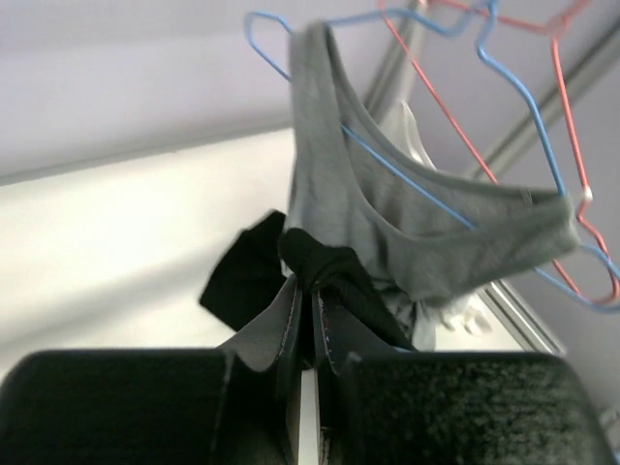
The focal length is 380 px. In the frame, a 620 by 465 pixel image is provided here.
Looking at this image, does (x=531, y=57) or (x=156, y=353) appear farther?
(x=531, y=57)

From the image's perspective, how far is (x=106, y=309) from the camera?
0.495 meters

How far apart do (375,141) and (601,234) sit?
1.391ft

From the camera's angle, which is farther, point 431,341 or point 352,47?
point 352,47

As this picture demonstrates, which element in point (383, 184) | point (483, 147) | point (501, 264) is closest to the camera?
point (501, 264)

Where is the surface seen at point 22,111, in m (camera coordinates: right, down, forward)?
(-0.379, -0.166, 0.492)

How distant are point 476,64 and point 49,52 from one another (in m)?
0.626

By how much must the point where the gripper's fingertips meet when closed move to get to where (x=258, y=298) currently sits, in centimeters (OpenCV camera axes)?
(-7.5, 6.9, 39.2)

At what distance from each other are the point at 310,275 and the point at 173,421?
9.7cm

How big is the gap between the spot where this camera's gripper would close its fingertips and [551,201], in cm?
20.0

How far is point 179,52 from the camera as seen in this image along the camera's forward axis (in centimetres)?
53.7

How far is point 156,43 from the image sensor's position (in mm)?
509

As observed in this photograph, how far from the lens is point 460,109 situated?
690 mm

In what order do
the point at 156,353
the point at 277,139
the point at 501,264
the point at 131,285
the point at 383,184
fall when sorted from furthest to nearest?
the point at 277,139 → the point at 131,285 → the point at 383,184 → the point at 501,264 → the point at 156,353

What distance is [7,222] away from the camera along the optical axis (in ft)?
1.707

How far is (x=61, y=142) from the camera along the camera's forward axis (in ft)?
1.827

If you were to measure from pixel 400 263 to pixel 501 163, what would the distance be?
0.257 meters

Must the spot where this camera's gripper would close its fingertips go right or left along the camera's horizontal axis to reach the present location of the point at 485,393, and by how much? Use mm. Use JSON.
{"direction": "right", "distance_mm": 16}

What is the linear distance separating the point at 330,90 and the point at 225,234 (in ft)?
1.091

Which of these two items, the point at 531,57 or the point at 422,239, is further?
the point at 531,57

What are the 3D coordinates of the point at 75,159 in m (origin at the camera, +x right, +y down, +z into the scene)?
(-0.373, -0.125, 0.592)

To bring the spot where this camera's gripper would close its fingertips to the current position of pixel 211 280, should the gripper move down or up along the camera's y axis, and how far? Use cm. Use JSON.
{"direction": "down", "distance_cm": 4.3}

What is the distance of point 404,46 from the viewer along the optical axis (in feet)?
2.394

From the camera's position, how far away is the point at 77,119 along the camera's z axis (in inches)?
21.28

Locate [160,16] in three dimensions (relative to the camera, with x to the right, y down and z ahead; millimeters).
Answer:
(-195, -285, 483)

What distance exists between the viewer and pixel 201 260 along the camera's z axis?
0.568m

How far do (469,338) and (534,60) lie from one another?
0.436 metres
